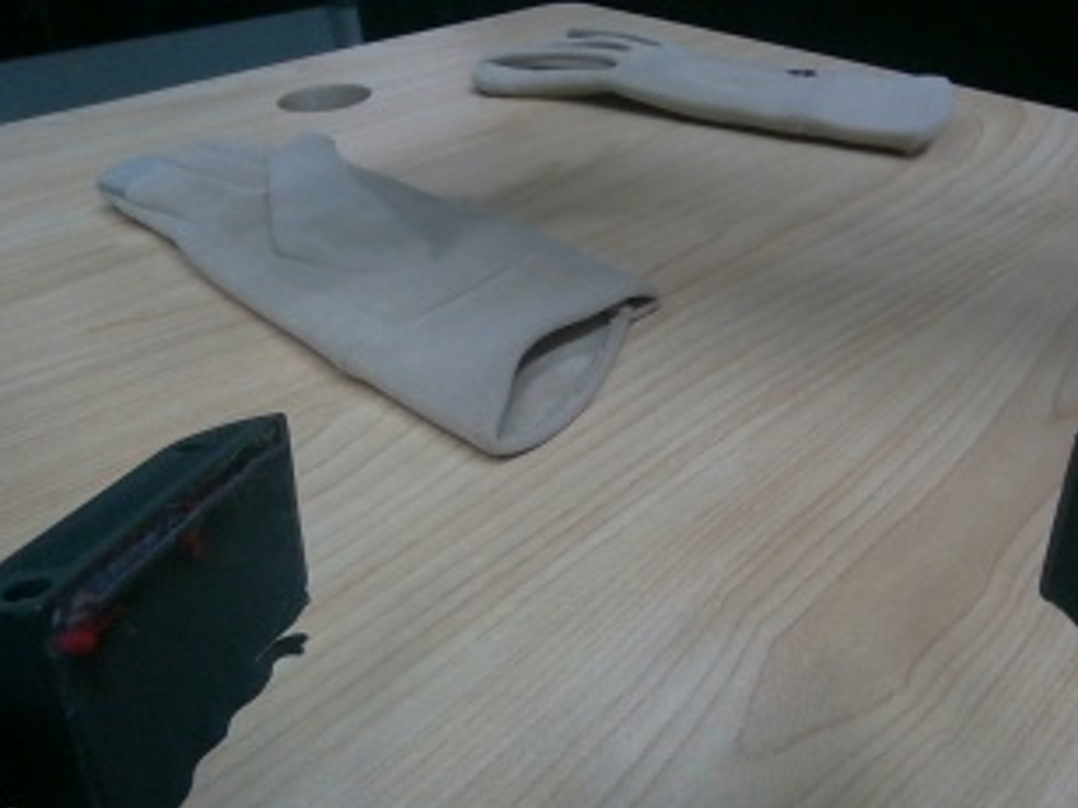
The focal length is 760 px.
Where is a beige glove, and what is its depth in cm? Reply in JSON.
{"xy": [845, 106], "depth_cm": 34.8}
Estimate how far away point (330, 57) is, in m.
0.480
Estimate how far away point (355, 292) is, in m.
0.252
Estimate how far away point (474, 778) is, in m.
0.127
